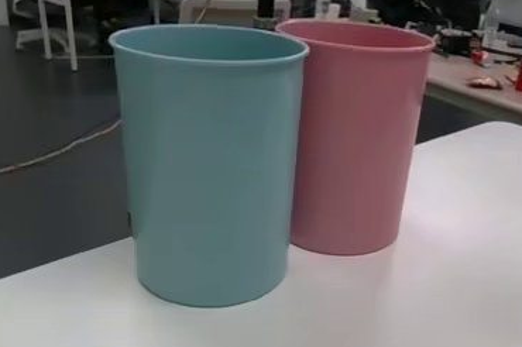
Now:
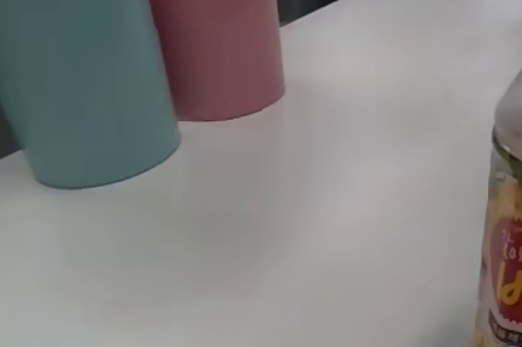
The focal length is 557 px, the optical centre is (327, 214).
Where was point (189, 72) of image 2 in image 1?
[312, 203]
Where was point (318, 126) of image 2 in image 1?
[429, 289]
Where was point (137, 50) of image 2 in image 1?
[276, 185]
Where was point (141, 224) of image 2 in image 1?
out of view
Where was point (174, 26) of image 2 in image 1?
[311, 158]
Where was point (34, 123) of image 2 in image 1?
[157, 235]
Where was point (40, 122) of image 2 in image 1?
[163, 235]
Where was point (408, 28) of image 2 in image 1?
out of view
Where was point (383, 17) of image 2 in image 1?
[500, 164]
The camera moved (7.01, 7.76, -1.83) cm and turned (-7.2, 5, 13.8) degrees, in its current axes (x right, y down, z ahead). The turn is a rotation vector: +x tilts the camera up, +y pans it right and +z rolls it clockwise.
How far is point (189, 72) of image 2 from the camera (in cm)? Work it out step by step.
In image 1: (312, 203)
Lens distortion: small
With the camera's turn undone = (312, 203) rotated by (7.2, -5, -13.8) degrees = (252, 143)
Parallax in y = 143 - 72 = 71 px
Pixels from centre = 143 - 214 = -71 px
Depth = (focal length * move down - pixels from centre * move ahead) / parallax = (557 * 7.76 - (-71) * (-1.83)) / 71 = (4322.32 - 129.93) / 71 = 4192.39 / 71 = 59.0 cm
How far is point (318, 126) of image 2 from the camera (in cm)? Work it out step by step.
In image 1: (429, 289)
Lens distortion: small
With the camera's turn undone = (429, 289) rotated by (7.2, -5, -13.8) degrees = (386, 199)
Parallax in y = 199 - 126 = 73 px
Pixels from centre = 199 - 214 = -15 px
Depth = (focal length * move down - pixels from centre * move ahead) / parallax = (557 * 7.76 - (-15) * (-1.83)) / 73 = (4322.32 - 27.45) / 73 = 4294.87 / 73 = 58.8 cm
